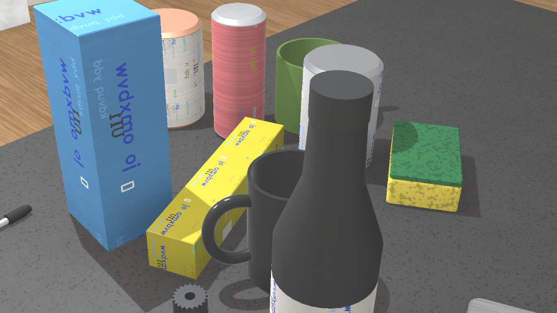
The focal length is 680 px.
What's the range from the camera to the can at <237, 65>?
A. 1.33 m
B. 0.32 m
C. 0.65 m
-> C
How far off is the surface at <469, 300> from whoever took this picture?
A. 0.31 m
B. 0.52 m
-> B
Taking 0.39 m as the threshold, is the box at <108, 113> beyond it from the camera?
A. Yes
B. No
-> A
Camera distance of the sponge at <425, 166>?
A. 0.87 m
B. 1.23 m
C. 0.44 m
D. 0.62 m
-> D
